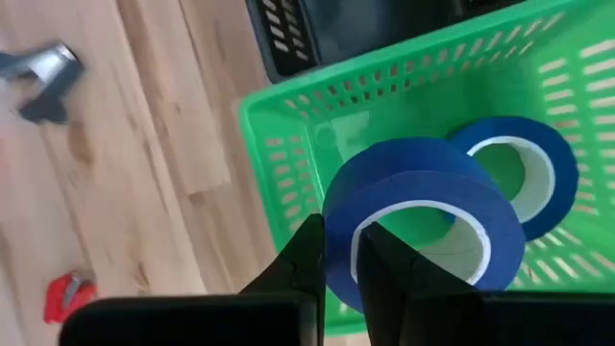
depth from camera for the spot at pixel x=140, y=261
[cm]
22.6 cm or so.
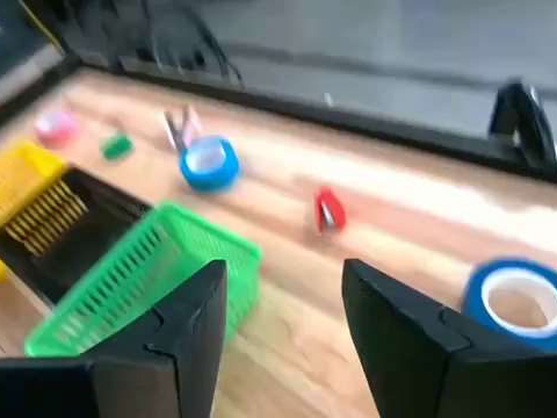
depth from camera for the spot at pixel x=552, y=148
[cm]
29.8 cm or so.
